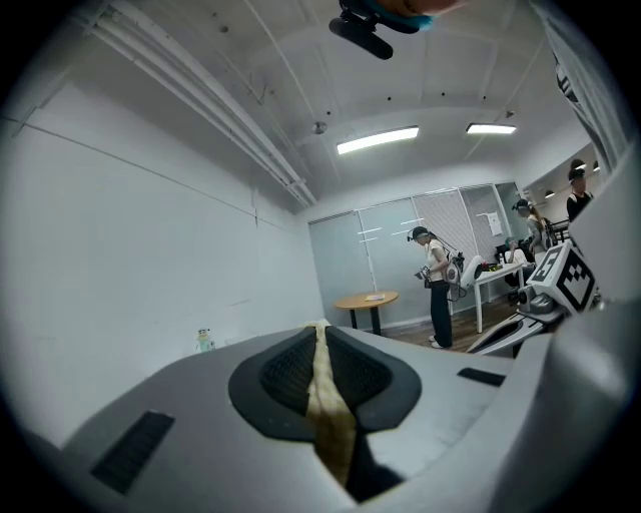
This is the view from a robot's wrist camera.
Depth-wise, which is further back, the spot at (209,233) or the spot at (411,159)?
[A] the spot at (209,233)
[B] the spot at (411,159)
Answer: B
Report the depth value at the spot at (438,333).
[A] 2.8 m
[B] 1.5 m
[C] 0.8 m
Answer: B
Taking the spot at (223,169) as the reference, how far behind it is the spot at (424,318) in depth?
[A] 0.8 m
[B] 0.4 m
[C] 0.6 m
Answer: A
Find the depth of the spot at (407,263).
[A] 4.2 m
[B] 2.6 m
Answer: B
